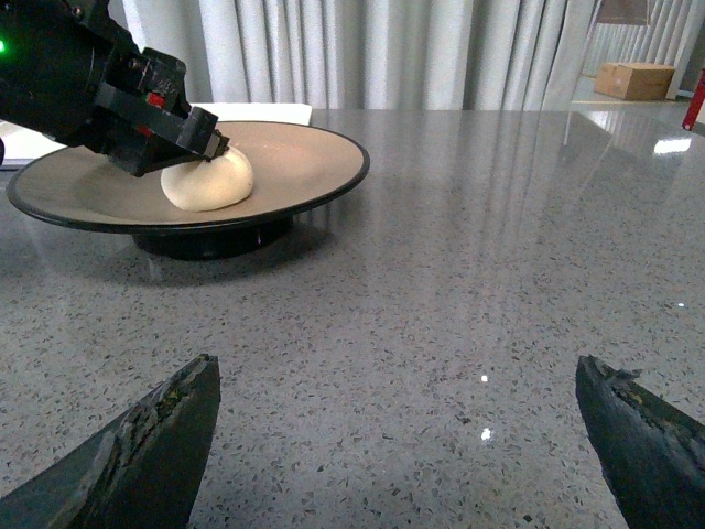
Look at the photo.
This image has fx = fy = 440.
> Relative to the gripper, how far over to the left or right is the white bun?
To be in line with the white bun, the fingertips should slide 11 cm left.
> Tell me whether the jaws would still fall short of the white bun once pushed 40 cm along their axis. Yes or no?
No
